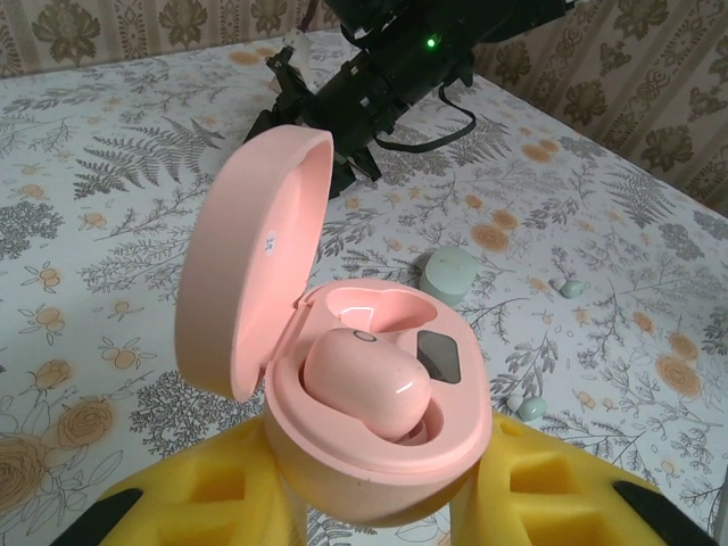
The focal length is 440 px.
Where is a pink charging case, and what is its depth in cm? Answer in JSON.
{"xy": [248, 324], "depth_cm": 7.9}
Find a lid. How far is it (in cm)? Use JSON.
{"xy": [254, 241], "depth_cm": 6.0}
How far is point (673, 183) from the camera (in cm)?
67.1
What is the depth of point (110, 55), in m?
0.537
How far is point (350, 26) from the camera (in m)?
0.316
